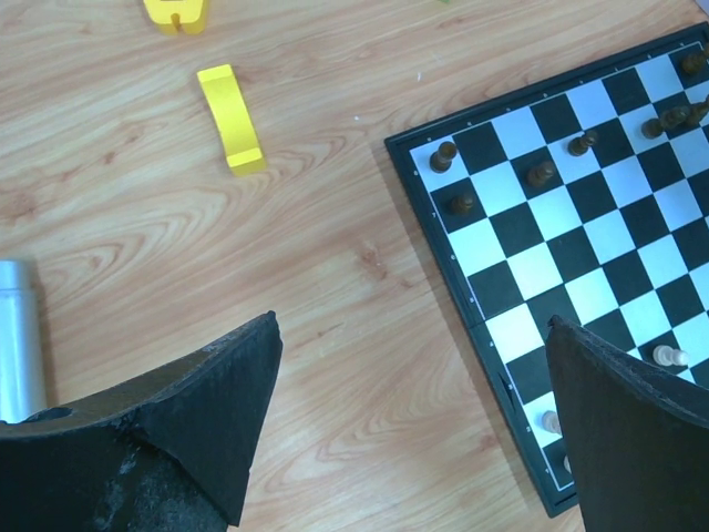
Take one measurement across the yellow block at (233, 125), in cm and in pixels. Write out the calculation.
Real size ≈ 8.0 cm
Endpoints: (213, 67), (250, 172)
Apparent size = sqrt((250 - 213)^2 + (172 - 67)^2) = 111 px
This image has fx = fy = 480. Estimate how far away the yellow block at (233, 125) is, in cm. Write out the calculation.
Depth = focal length * real size / apparent size = 480 * 8.0 / 111 = 34.6 cm
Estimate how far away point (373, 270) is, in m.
0.378
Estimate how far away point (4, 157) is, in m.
0.342
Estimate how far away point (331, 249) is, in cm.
37.4
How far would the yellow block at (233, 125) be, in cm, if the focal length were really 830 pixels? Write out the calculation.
Depth = focal length * real size / apparent size = 830 * 8.0 / 111 = 59.8 cm
